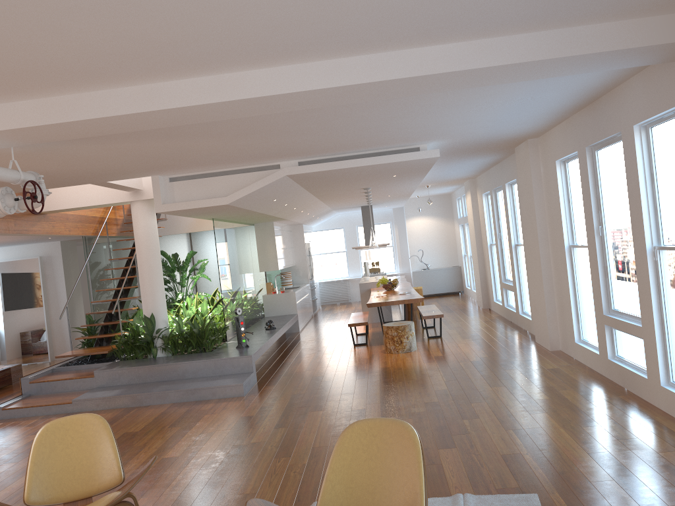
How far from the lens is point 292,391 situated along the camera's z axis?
682 centimetres

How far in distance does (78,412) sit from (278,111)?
488 centimetres

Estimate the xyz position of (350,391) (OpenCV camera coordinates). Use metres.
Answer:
(0.14, 1.55, 6.55)

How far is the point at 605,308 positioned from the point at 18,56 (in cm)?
539

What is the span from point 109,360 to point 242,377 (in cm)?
248

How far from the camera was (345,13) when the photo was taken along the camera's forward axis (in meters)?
2.97

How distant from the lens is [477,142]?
283 inches

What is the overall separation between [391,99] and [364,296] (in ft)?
25.2

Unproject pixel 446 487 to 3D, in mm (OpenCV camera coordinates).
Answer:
(705, 1515, 3780)

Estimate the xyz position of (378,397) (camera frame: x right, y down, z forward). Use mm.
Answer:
(433, 1520, 6140)

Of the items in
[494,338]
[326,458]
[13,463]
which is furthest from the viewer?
[494,338]

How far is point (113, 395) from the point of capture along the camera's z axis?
6987 millimetres

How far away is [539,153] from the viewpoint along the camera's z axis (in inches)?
291

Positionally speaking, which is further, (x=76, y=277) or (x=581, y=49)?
(x=76, y=277)

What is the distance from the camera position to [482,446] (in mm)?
4422

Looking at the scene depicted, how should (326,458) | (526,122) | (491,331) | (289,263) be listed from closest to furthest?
1. (326,458)
2. (526,122)
3. (491,331)
4. (289,263)

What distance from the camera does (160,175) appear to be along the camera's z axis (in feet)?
22.9

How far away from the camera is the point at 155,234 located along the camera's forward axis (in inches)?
326

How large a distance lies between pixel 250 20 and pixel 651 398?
174 inches

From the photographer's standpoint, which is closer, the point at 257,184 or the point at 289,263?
the point at 257,184

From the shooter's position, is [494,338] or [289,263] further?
[289,263]

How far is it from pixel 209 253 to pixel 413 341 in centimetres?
575

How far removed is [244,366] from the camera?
7.45m
